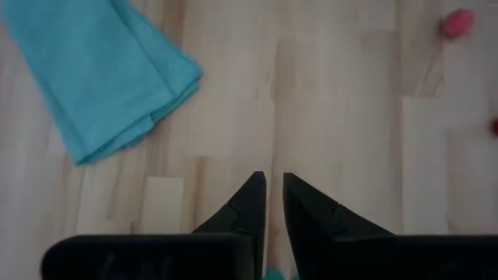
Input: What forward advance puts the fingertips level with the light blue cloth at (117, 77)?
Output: Around 190mm to go.
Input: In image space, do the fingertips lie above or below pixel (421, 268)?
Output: The fingertips appear above pixel (421, 268) in the 2D image.
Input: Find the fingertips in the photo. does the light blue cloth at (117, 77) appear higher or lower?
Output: In the photo, the light blue cloth at (117, 77) appears higher than the fingertips.
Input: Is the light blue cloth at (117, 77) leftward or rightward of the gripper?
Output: Left.
